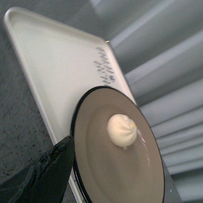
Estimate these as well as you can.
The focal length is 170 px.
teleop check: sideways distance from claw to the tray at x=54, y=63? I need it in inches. left by 5.2
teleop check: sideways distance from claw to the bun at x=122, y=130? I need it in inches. left by 0.6
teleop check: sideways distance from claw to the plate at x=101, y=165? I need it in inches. left by 1.7
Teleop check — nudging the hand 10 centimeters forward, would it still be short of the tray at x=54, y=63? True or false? True
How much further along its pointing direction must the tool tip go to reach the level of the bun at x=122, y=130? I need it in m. 0.140
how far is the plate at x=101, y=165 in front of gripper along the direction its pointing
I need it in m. 0.089
